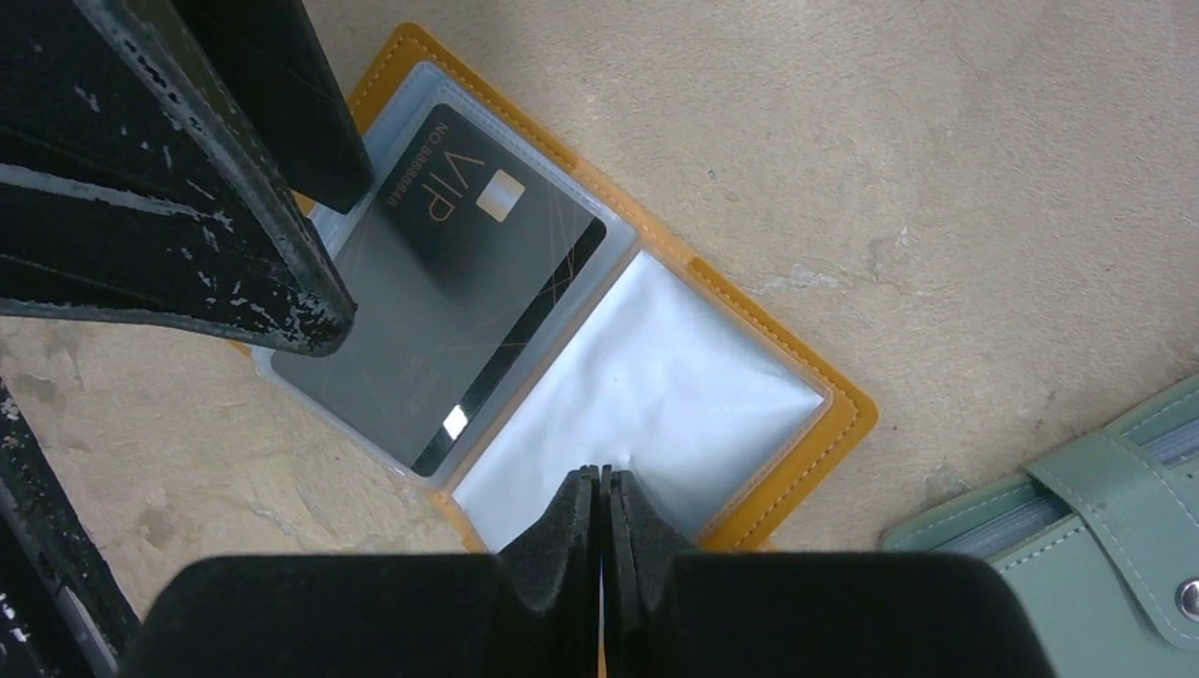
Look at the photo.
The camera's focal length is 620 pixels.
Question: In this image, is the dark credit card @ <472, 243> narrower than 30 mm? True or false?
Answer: false

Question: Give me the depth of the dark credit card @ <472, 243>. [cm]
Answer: approx. 16.1 cm

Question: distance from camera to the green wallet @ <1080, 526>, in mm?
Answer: approx. 141 mm

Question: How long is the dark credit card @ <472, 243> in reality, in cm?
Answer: approx. 8.7 cm

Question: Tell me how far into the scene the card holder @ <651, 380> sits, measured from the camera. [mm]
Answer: approx. 160 mm

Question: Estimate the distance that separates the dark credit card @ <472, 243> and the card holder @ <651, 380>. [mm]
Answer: approx. 59 mm

